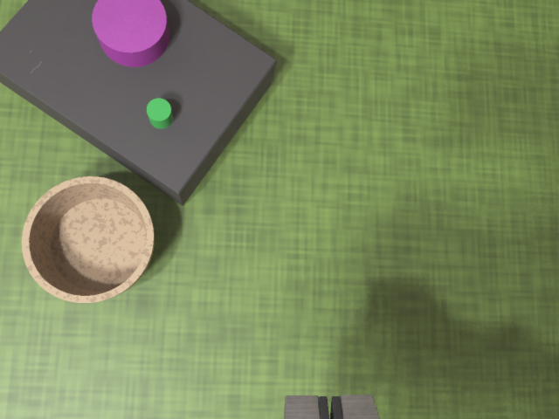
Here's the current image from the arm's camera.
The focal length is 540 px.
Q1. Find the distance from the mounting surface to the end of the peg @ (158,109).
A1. 7 mm

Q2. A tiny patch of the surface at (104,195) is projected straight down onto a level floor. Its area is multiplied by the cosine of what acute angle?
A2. 80°

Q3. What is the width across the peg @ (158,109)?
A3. 7 mm

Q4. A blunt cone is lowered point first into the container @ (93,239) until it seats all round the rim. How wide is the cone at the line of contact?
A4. 35 mm

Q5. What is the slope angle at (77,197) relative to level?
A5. 81°

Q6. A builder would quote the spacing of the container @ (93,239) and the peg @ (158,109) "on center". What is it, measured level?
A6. 44 mm

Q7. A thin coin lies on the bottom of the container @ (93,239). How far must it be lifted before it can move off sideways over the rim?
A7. 15 mm

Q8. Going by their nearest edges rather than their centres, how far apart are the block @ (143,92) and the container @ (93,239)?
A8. 7 mm

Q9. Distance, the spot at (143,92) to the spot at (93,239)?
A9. 51 mm

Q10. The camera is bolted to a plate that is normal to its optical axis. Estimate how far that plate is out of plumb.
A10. 78°

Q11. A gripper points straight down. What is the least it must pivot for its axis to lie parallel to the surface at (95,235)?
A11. 90°

